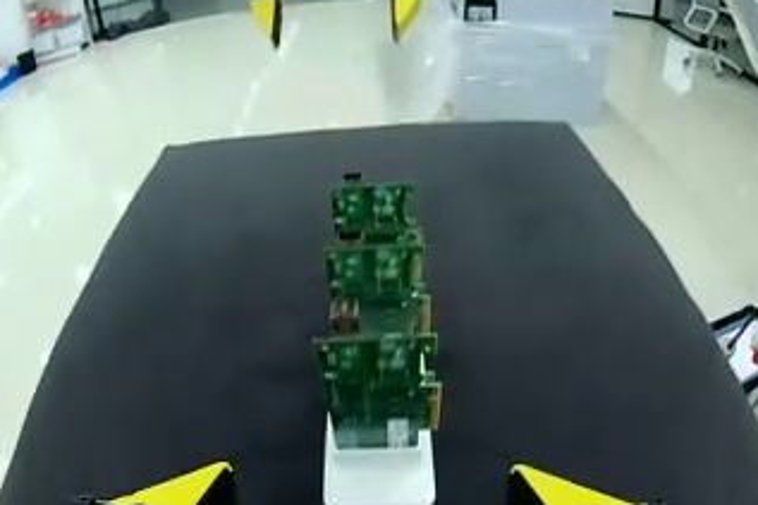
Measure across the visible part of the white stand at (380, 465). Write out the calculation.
True size ≈ 7.8 cm
Edges: (326, 465), (431, 465)
Apparent size = 431 - 326 = 105 px
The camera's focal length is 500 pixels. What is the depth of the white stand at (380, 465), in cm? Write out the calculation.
Depth = focal length · true size / apparent size = 500 · 7.8 / 105 = 37.1 cm
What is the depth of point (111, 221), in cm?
209.5
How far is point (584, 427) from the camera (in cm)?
37.7
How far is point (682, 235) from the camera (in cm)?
188.8
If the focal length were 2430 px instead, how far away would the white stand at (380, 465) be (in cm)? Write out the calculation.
Depth = focal length · true size / apparent size = 2430 · 7.8 / 105 = 180.5 cm
